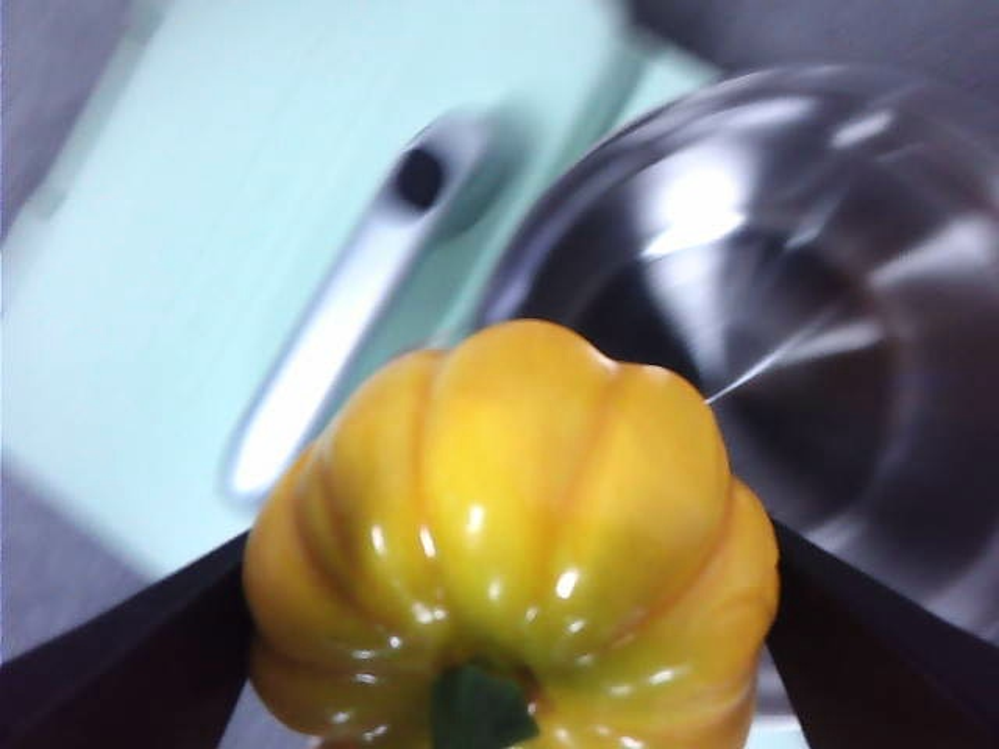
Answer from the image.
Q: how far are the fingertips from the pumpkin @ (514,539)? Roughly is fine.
0.04m

